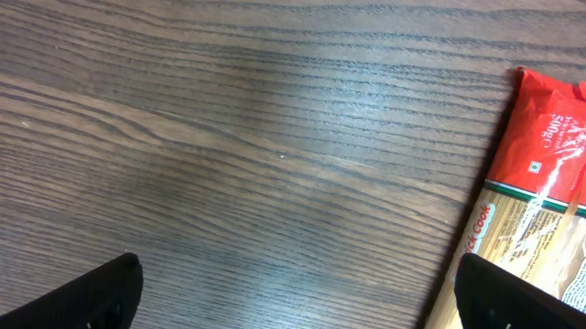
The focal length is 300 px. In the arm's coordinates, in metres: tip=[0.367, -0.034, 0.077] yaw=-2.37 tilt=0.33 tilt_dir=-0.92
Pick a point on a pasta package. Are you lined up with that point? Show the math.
Pasta package: pixel (526, 228)
Going straight down, the gripper lands at: (287, 202)
Error right in the picture ≈ 0.133 m
Error up in the picture ≈ -0.008 m
Picture right, in the arm's axes = (cos(yaw), sin(yaw)) = (cos(-2.37), sin(-2.37)) = (-0.717, -0.697)
Picture up, in the arm's axes = (-sin(yaw), cos(yaw)) = (0.697, -0.717)
Move = error right * picture right + error up * picture up = 0.133 * (-0.717, -0.697) + (-0.008) * (0.697, -0.717) = (-0.101, -0.087) m
Target = tip + move = (0.367, -0.034) + (-0.101, -0.087) = (0.266, -0.121) m
Length of the move = sqrt((-0.101)^2 + (-0.087)^2) = 0.133 m
Lined up (within 0.02 m)? 0.133 >= 0.02, so no
